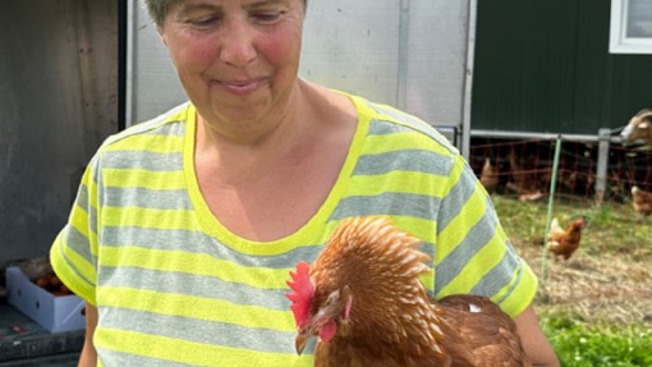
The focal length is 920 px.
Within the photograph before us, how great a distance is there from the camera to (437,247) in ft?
5.04

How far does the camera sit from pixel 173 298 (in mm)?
1548

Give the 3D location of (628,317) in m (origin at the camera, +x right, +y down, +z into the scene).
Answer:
(2.12, 0.94, 6.62)

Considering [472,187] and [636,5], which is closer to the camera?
[472,187]

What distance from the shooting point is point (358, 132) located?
61.8 inches

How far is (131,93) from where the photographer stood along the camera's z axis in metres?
3.93

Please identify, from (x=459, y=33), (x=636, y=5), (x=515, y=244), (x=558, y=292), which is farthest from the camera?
(x=636, y=5)

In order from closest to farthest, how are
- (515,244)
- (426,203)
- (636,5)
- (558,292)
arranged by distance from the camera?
1. (426,203)
2. (558,292)
3. (515,244)
4. (636,5)

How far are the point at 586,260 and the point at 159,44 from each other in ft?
19.4

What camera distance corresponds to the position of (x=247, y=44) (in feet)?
4.79

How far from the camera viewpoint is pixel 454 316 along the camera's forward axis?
1513 millimetres

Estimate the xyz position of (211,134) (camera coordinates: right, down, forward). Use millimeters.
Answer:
(-212, -90, 1686)

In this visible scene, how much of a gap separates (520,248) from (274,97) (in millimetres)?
8044

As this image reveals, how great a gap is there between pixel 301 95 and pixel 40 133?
4.06m

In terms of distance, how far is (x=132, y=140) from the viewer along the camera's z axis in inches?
68.0

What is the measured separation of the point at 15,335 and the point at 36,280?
577mm

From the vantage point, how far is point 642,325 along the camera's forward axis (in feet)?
21.2

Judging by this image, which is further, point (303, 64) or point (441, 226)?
point (303, 64)

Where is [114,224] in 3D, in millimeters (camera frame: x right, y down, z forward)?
(-390, 75, 1666)

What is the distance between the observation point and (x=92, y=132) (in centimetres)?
528

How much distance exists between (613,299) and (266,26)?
613 centimetres

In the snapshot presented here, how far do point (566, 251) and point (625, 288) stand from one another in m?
0.72

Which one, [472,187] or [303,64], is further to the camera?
[303,64]
